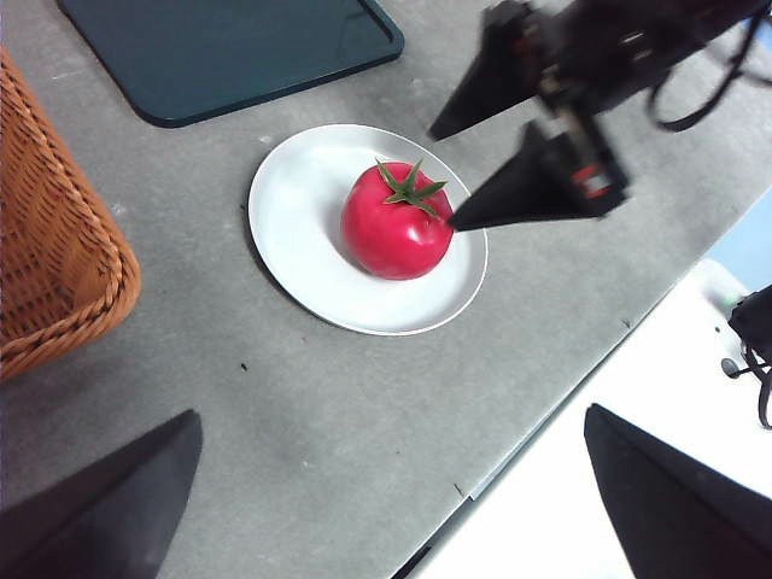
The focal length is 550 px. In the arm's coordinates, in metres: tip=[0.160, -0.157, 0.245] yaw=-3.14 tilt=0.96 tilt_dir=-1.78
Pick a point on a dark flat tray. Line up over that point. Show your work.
Dark flat tray: at (228, 47)
Going straight down, the gripper lands at: (282, 558)
Error right in the image ≈ -0.089 m
Error up in the image ≈ 0.381 m
Image right, in the arm's axes = (cos(yaw), sin(yaw)) = (cos(-3.14), sin(-3.14)) = (-1.000, -0.002)
Image up, in the arm's axes = (-sin(yaw), cos(yaw)) = (0.002, -1.000)
Move = error right × image right + error up × image up = -0.089 × (-1.000, -0.002) + 0.381 × (0.002, -1.000) = (0.090, -0.381) m
Target = tip + move = (0.160, -0.157) + (0.090, -0.381) = (0.250, -0.538) m
Distance to move = √(0.090² + (-0.381)²) = 0.391 m
Lined up already (within 0.02 m)? 0.391 ≥ 0.02, so no
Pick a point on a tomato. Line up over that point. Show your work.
Tomato: at (398, 224)
Going straight down, the gripper lands at: (282, 558)
Error right in the image ≈ 0.049 m
Error up in the image ≈ 0.198 m
Image right, in the arm's axes = (cos(yaw), sin(yaw)) = (cos(-3.14), sin(-3.14)) = (-1.000, -0.002)
Image up, in the arm's axes = (-sin(yaw), cos(yaw)) = (0.002, -1.000)
Move = error right × image right + error up × image up = 0.049 × (-1.000, -0.002) + 0.198 × (0.002, -1.000) = (-0.049, -0.198) m
Target = tip + move = (0.160, -0.157) + (-0.049, -0.198) = (0.111, -0.355) m
Distance to move = √((-0.049)² + (-0.198)²) = 0.204 m
Lined up already (within 0.02 m)? 0.204 ≥ 0.02, so no
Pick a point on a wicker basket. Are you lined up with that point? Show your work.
Wicker basket: at (54, 265)
Going straight down, the gripper lands at: (282, 558)
Error right in the image ≈ -0.150 m
Error up in the image ≈ 0.145 m
Image right, in the arm's axes = (cos(yaw), sin(yaw)) = (cos(-3.14), sin(-3.14)) = (-1.000, -0.002)
Image up, in the arm's axes = (-sin(yaw), cos(yaw)) = (0.002, -1.000)
Move = error right × image right + error up × image up = -0.150 × (-1.000, -0.002) + 0.145 × (0.002, -1.000) = (0.150, -0.145) m
Target = tip + move = (0.160, -0.157) + (0.150, -0.145) = (0.310, -0.302) m
Distance to move = √(0.150² + (-0.145)²) = 0.209 m
Lined up (within 0.02 m)? 0.209 ≥ 0.02, so no
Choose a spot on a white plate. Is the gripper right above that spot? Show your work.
White plate: at (302, 204)
Going straight down, the gripper lands at: (282, 558)
Error right in the image ≈ -0.014 m, after correcting for the viewing angle (in raw pixels, the point is right of the landing spot)
Error up in the image ≈ 0.239 m
Image right, in the arm's axes = (cos(yaw), sin(yaw)) = (cos(-3.14), sin(-3.14)) = (-1.000, -0.002)
Image up, in the arm's axes = (-sin(yaw), cos(yaw)) = (0.002, -1.000)
Move = error right × image right + error up × image up = -0.014 × (-1.000, -0.002) + 0.239 × (0.002, -1.000) = (0.014, -0.239) m
Target = tip + move = (0.160, -0.157) + (0.014, -0.239) = (0.174, -0.396) m
Distance to move = √(0.014² + (-0.239)²) = 0.239 m
Lined up (within 0.02 m)? 0.239 ≥ 0.02, so no
